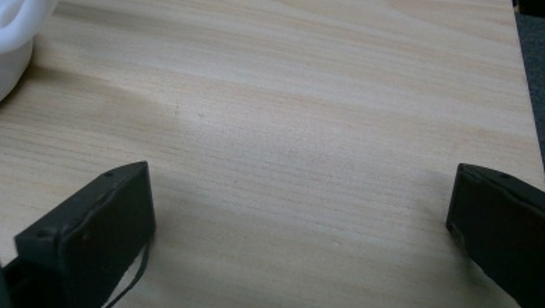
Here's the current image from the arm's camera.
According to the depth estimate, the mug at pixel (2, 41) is 9.7 centimeters from the camera.
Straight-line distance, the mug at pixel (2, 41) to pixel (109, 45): 4.0 centimeters.
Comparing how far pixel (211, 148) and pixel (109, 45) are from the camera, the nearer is pixel (211, 148).
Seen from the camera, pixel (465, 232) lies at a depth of 7.9 centimeters.
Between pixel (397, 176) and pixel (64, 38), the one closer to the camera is pixel (397, 176).
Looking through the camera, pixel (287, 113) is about 11.7 centimeters away.
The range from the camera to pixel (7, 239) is 9.5 centimeters.
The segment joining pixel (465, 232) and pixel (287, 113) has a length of 6.8 centimeters.
